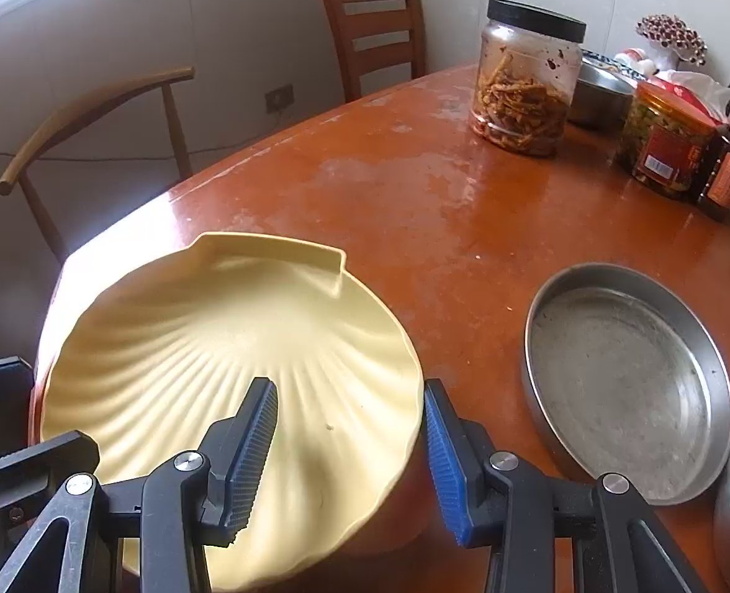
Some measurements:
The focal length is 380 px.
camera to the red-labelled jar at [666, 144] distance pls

270 millimeters.

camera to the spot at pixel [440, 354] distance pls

179 millimeters.

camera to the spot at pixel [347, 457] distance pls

119 millimeters.

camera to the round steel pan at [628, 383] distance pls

164 millimeters.

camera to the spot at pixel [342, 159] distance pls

298 millimeters.

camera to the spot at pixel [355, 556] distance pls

118 millimeters.

